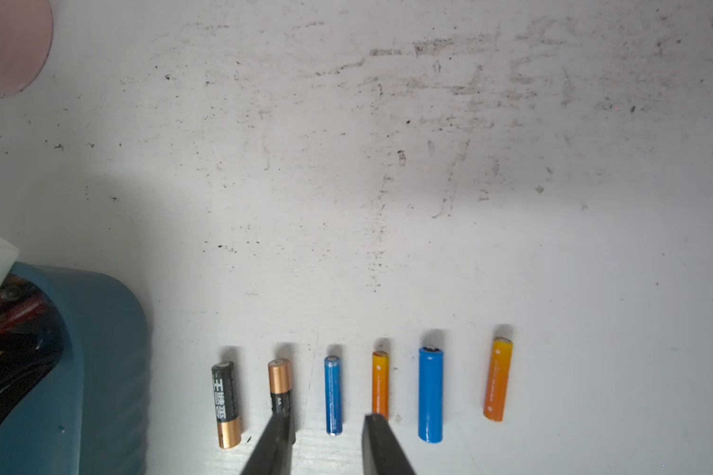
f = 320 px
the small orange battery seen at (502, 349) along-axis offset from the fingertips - 3.0 inches.
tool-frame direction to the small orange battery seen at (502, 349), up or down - Down.
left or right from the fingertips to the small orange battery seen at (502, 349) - Right.
